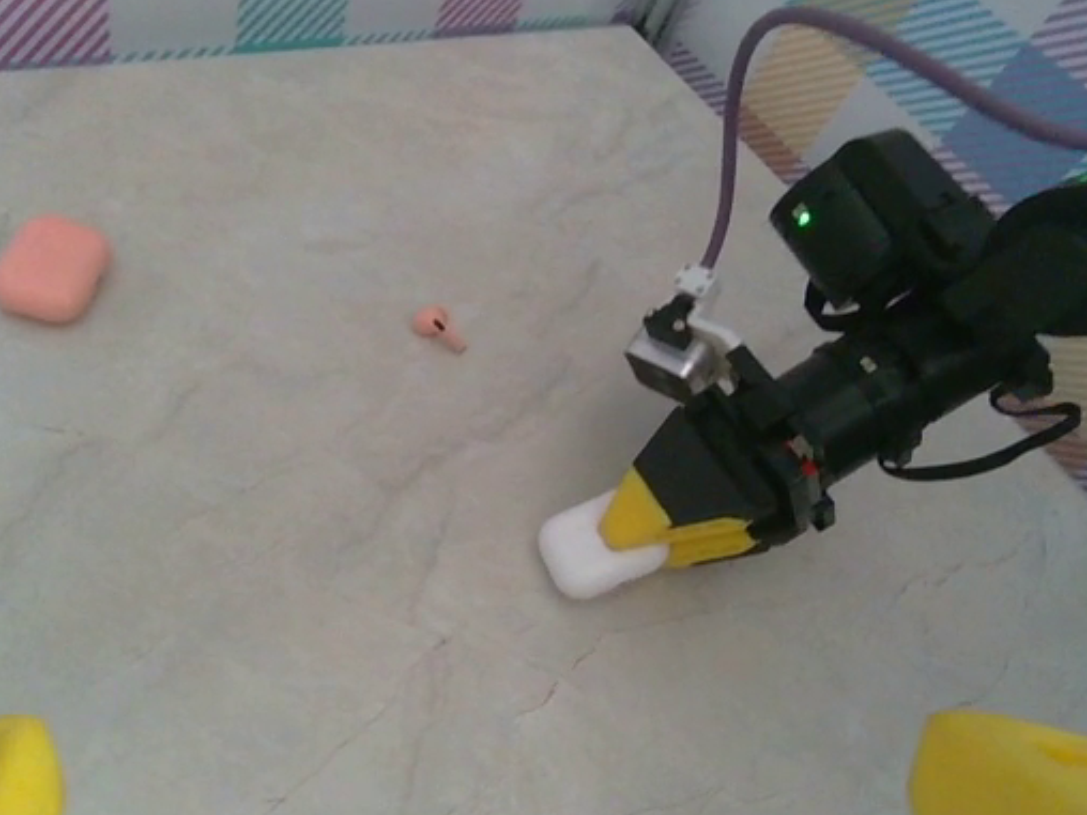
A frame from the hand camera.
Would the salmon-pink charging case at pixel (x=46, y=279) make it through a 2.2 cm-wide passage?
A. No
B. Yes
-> A. No
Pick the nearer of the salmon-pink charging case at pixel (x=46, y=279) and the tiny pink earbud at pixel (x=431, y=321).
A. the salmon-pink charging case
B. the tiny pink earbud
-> A. the salmon-pink charging case
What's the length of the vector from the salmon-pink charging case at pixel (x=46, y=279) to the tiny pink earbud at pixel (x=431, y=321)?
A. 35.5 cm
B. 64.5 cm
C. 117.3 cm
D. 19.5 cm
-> D. 19.5 cm
